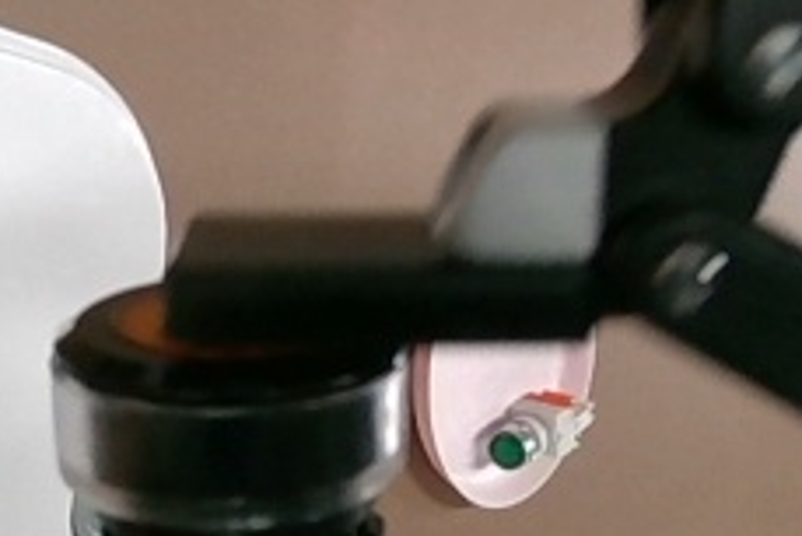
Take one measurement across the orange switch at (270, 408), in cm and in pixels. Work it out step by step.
Actual size ~ 3.3 cm
Opposite edges: (54, 408), (404, 408)
Apparent size = 404 - 54 = 350 px
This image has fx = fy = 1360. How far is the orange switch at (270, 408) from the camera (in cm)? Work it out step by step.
Distance from the camera = focal length * actual size / apparent size = 1360 * 3.3 / 350 = 12.8 cm
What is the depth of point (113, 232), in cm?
41.6
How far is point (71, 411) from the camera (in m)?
0.126
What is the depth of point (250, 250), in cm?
13.7
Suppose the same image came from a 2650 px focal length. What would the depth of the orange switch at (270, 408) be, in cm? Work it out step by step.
Distance from the camera = focal length * actual size / apparent size = 2650 * 3.3 / 350 = 25.0 cm
